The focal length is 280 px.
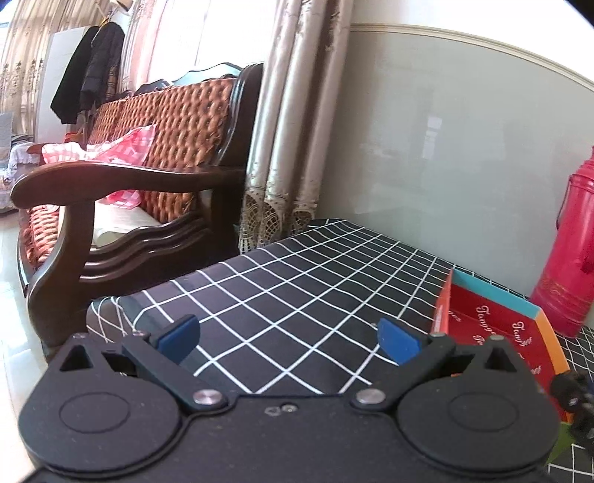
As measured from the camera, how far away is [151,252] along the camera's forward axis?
0.59 m

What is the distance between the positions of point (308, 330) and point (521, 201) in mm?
531

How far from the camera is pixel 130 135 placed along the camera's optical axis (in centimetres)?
88.2

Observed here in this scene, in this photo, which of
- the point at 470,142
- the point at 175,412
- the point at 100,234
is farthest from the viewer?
the point at 100,234

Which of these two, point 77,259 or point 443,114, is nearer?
point 77,259

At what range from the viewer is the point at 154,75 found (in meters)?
1.26

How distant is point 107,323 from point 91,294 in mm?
276

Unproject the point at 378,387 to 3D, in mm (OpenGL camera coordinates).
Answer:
(22, -35, -63)

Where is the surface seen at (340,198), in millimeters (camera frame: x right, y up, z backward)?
(125, 138, -685)

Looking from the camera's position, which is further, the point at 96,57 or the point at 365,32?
the point at 96,57

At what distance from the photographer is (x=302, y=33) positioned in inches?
18.72

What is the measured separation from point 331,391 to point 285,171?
496mm

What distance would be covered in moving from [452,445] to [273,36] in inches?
30.30

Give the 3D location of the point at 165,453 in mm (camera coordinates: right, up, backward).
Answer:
(-24, -39, -39)

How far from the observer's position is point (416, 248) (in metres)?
0.56

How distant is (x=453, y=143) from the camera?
49.3cm

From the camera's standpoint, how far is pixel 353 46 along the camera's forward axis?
562 mm

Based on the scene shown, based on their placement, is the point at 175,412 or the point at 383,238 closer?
the point at 175,412

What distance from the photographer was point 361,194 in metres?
0.65

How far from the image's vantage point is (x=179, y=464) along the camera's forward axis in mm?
37

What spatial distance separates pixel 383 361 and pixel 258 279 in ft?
0.57

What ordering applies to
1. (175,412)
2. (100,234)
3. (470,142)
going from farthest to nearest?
(100,234) → (470,142) → (175,412)

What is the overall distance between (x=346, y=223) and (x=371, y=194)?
0.319 ft
